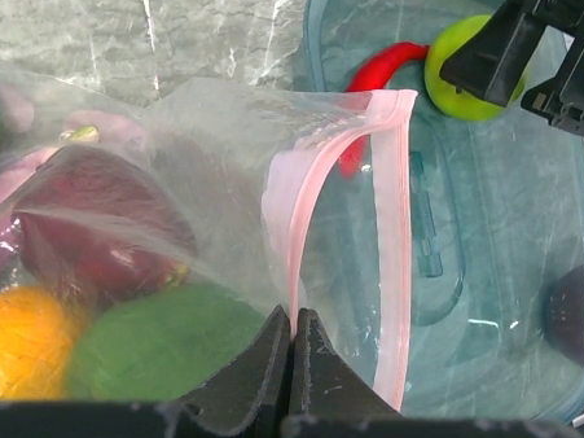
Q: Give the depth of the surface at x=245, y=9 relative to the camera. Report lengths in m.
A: 0.366 metres.
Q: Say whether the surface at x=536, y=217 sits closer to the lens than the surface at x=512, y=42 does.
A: No.
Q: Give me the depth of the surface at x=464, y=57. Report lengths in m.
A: 0.345 metres.
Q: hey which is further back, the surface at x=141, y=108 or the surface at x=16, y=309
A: The surface at x=141, y=108.
